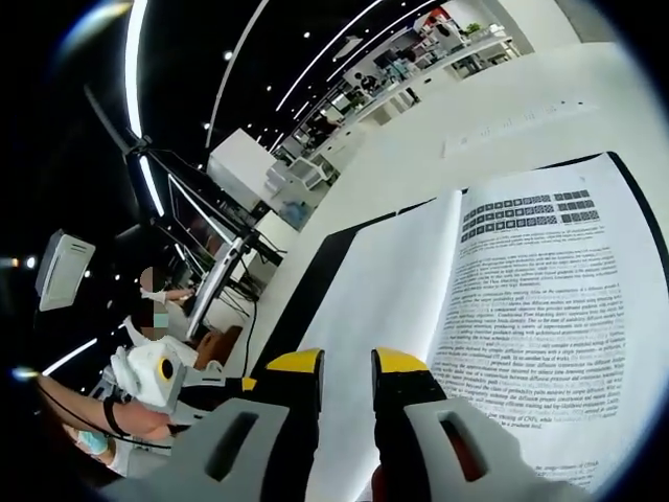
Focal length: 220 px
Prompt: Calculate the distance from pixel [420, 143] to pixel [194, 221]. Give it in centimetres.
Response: 59.0 centimetres.

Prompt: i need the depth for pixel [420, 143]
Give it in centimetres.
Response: 41.0 centimetres.

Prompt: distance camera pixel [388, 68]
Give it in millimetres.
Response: 3690 millimetres.

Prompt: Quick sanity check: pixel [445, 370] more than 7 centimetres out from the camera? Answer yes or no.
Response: Yes.

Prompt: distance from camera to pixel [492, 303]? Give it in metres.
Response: 0.116 metres.

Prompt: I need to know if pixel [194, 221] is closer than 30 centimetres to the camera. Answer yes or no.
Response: No.

